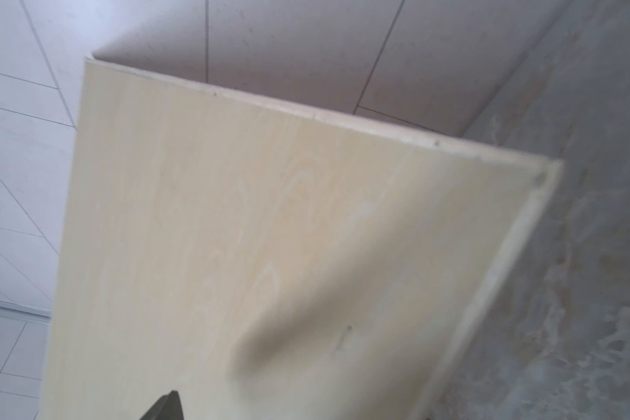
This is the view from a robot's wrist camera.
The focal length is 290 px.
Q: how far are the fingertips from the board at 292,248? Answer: approximately 1.9 inches
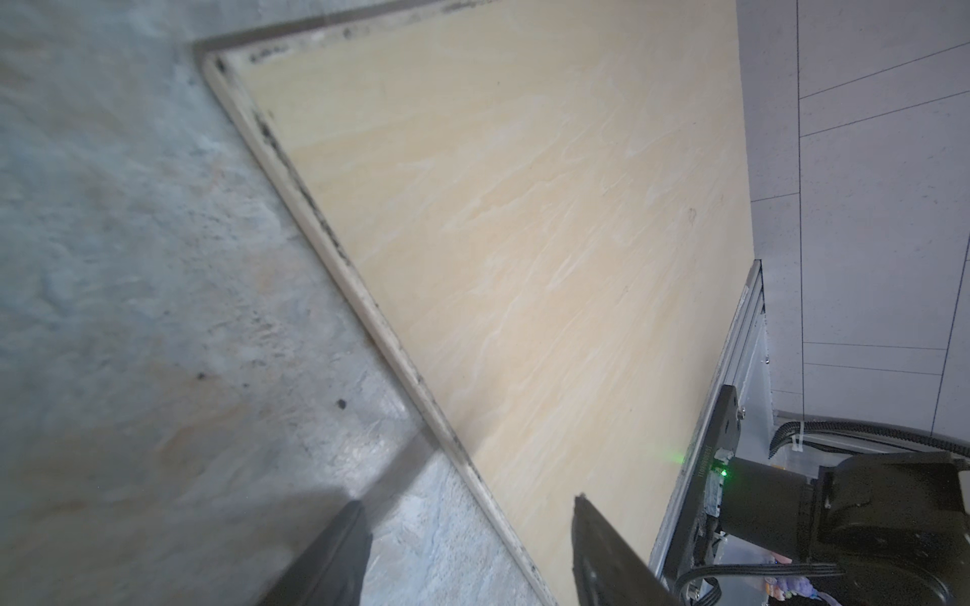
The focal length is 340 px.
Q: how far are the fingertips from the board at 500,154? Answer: approximately 4.0 inches
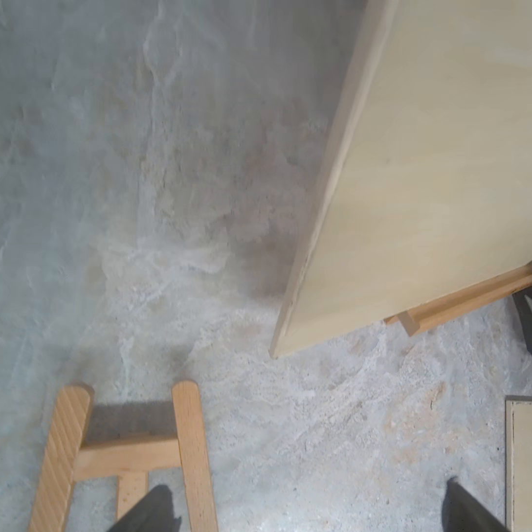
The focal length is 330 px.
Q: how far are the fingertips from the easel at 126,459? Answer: approximately 6.9 inches
